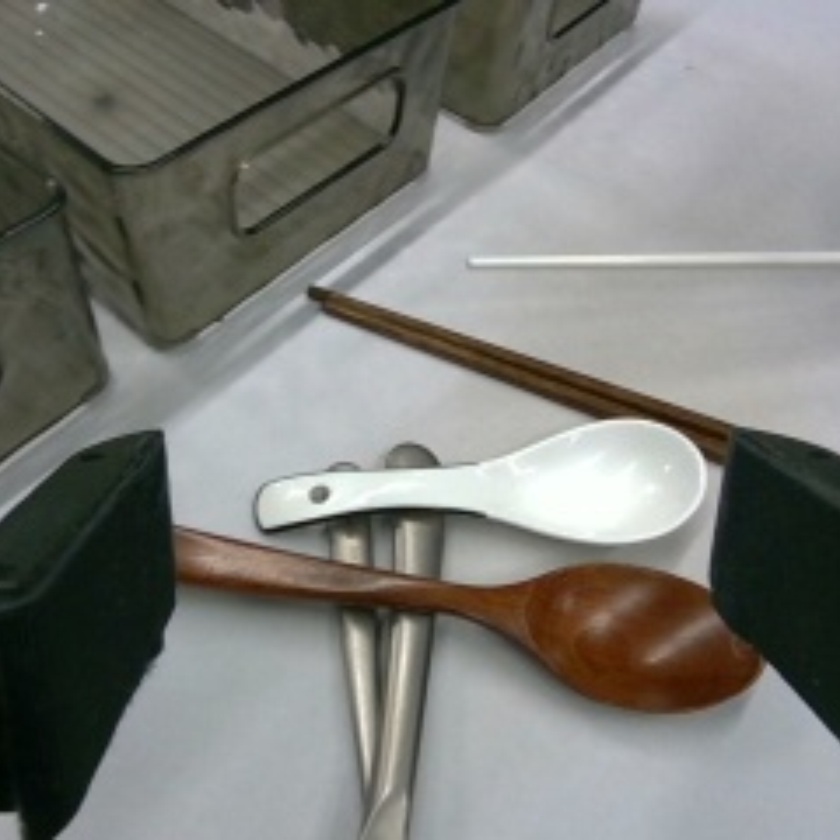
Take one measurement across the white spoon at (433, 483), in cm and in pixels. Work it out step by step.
True size ≈ 13.1 cm
Opposite edges: (267, 483), (705, 483)
Size in pixels = 705 - 267 = 438 px
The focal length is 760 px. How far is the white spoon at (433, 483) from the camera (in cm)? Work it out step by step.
Depth = focal length * true size / size in pixels = 760 * 13.1 / 438 = 22.7 cm
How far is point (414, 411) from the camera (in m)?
0.258
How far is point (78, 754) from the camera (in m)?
0.072
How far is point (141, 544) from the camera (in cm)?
8.7
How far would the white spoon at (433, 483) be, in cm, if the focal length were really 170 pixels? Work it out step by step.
Depth = focal length * true size / size in pixels = 170 * 13.1 / 438 = 5.1 cm
